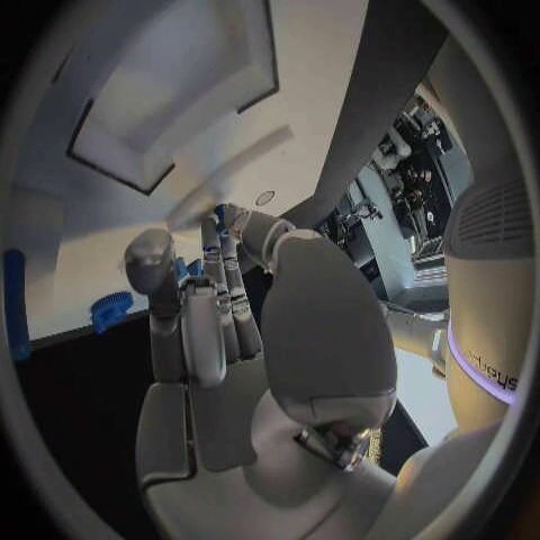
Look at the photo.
the surface at (390, 243) distance from the surface at (293, 190) ... 3123 millimetres
the surface at (361, 244)/the surface at (293, 190) closer to camera ... the surface at (293, 190)
camera range to the surface at (280, 200) ... 189 millimetres
depth to the surface at (354, 158) ... 189 millimetres
the surface at (390, 243) depth (from camera) ... 2254 millimetres
depth to the surface at (268, 113) ... 68 millimetres
estimated depth of the surface at (250, 131) ... 74 millimetres
